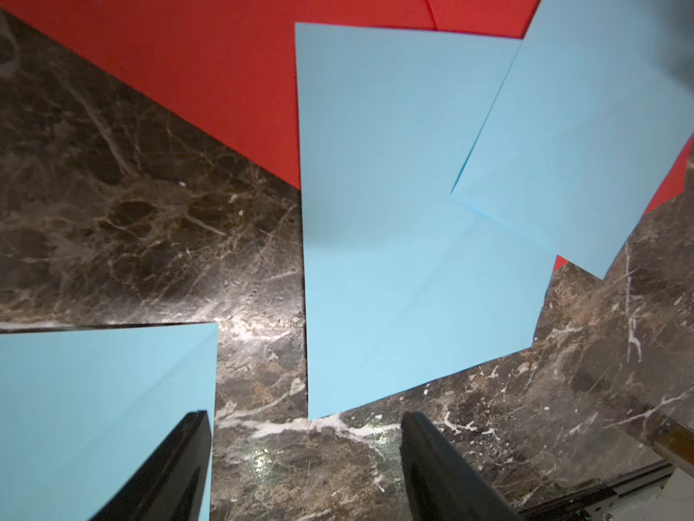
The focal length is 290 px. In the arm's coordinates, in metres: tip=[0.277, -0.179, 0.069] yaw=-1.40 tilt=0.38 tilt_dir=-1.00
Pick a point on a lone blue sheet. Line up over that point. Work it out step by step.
Lone blue sheet: pixel (49, 407)
Where the gripper would land: (265, 330)
Offset right in the picture ≈ -0.093 m
Offset up in the picture ≈ -0.015 m
Picture right, in the arm's axes = (cos(yaw), sin(yaw)) = (cos(-1.40), sin(-1.40)) = (0.170, -0.985)
Picture up, in the arm's axes = (-sin(yaw), cos(yaw)) = (0.985, 0.170)
Move = offset right × picture right + offset up × picture up = -0.093 × (0.170, -0.985) + (-0.015) × (0.985, 0.170) = (-0.031, 0.089) m
Goal = tip + move = (0.277, -0.179) + (-0.031, 0.089) = (0.246, -0.090) m
Length of the move = √((-0.031)² + 0.089²) = 0.094 m
Lined up before moving (within 0.02 m)? 0.094 ≥ 0.02, so no
